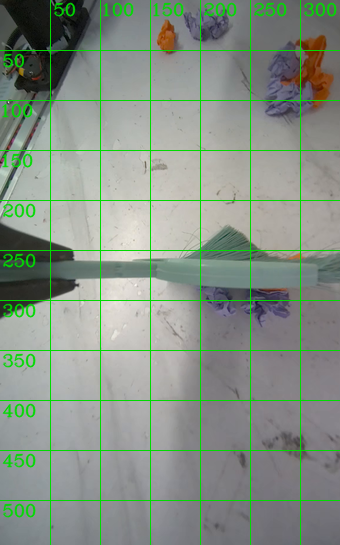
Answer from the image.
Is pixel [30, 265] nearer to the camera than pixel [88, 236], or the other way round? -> pixel [30, 265]
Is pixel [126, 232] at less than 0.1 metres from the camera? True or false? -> false
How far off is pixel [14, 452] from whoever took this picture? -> 0.180 metres
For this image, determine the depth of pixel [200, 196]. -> 0.211 metres
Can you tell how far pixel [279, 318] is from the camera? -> 0.164 metres
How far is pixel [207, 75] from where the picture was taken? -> 0.259 metres
